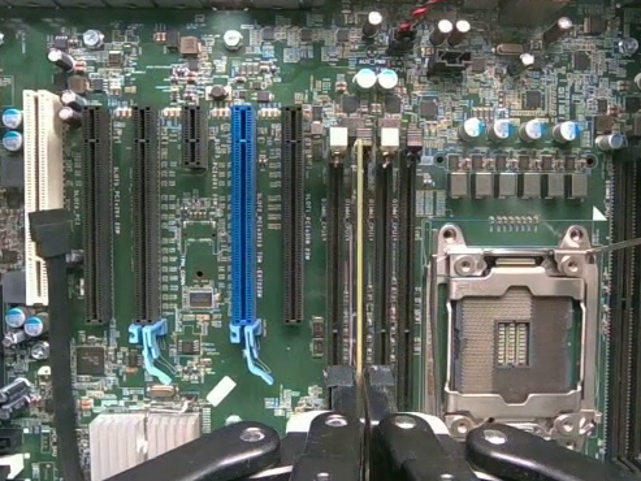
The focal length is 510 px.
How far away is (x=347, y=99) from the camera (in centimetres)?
21.8

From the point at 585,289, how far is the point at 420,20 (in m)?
0.137

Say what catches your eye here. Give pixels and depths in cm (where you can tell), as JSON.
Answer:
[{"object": "open processor socket", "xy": [515, 330], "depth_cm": 22.5}, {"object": "ram", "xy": [358, 248]}]

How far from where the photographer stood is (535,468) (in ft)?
0.300

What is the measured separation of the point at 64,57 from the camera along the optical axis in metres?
0.206

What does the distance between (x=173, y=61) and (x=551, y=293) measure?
19.0 centimetres

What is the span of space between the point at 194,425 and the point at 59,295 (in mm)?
78

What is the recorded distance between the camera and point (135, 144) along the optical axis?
0.209 metres

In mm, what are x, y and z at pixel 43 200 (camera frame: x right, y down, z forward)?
(-111, -16, 204)

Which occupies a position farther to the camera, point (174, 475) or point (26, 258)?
point (26, 258)

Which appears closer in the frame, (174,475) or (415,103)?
(174,475)

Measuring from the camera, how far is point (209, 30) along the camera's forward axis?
8.48 inches

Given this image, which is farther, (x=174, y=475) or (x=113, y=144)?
(x=113, y=144)

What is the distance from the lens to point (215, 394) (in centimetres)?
22.5

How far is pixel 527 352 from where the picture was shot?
22.6 cm

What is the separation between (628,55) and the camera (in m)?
0.220

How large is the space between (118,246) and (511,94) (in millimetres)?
182

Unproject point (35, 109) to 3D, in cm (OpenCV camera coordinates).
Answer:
(-11.4, -5.2, 20.2)
